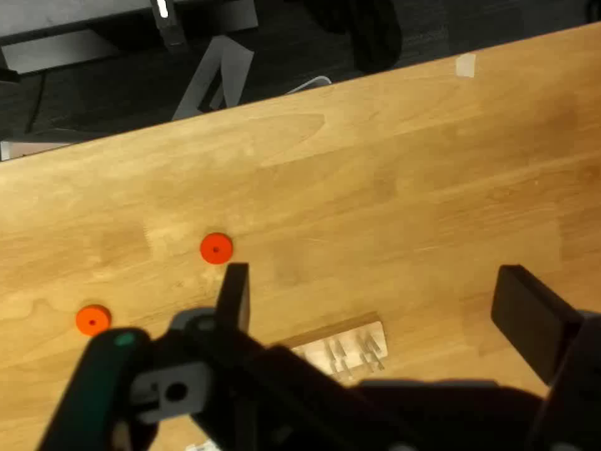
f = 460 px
Input: What is the true 3D distance from point (544, 161) to point (292, 121)? Use a full sentence.
Output: Point (544, 161) and point (292, 121) sit about 32.2cm from each other.
Input: Quick sanity check: point (238, 230) more than 30cm out from the camera? Yes or no?
Output: yes
Input: How far is point (597, 286) located from point (238, 230)? Use a full sentence.
Output: A string stretched from point (597, 286) to point (238, 230) would measure 49.9cm.
Input: In this image, which is closer: point (597, 286) or point (127, 71)? Use a full sentence.
Output: Looking at point (597, 286) and point (127, 71), the camera sits closer to point (597, 286).
Input: Which object, point (292, 121) or point (419, 312), has more distance to the camera? Use a full sentence.
Output: Of point (292, 121) and point (419, 312), the one sitting further away is point (419, 312).
Input: Find the distance between point (544, 161) and the camera. Use a full sentence.
Output: The camera's distance to point (544, 161) comes out to 58.0cm.
